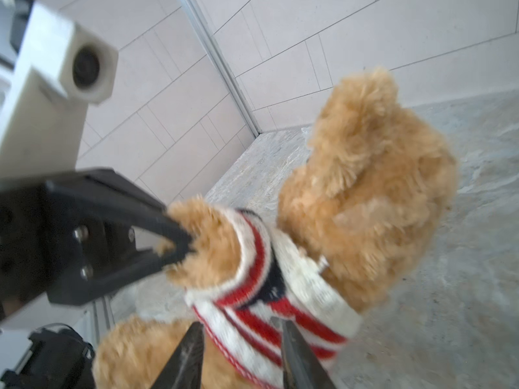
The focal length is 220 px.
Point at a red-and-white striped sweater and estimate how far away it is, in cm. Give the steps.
Pixel: (278, 286)
Edge pixels: (220, 349), (303, 254)
Apparent span = sqrt((303 - 220)^2 + (349 - 254)^2) = 126 px
True span: about 6.6 cm
Depth = focal length * true span / apparent span = 220 * 6.6 / 126 = 11.5 cm
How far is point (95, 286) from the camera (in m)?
0.120
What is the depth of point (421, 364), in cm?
20.6
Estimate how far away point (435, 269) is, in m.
0.249
